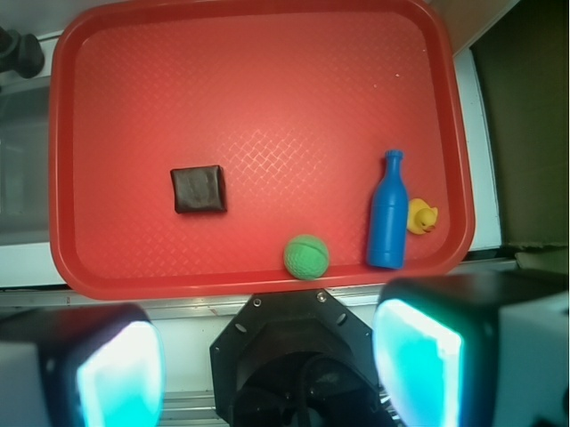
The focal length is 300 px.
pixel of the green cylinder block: no green cylinder block visible
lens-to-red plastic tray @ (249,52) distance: 30.0 cm
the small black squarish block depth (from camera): 27.2 cm
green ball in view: yes
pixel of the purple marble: purple marble not visible
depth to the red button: not found
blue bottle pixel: (389,213)
